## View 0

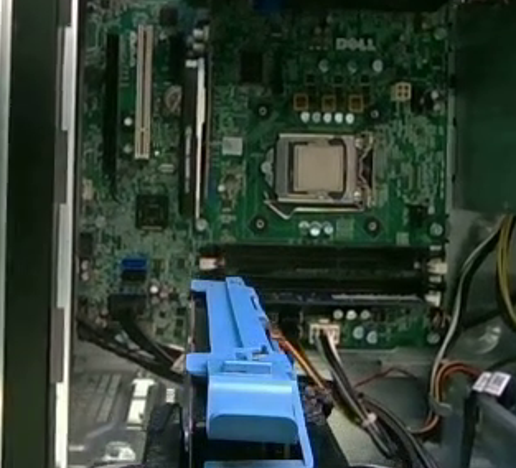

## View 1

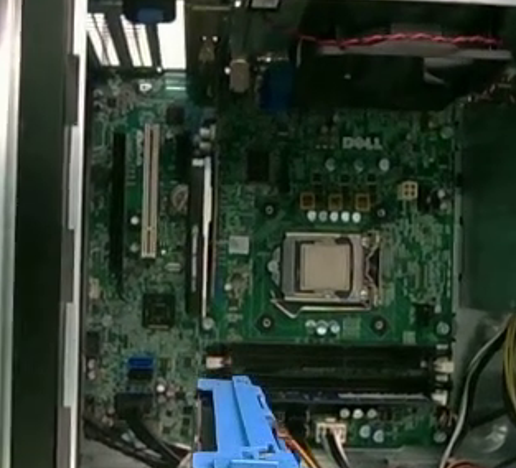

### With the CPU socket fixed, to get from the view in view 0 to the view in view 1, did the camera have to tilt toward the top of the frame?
Yes.

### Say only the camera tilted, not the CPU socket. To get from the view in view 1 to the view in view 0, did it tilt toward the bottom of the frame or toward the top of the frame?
Toward the bottom of the frame.

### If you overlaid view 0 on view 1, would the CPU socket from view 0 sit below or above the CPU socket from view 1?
Above.

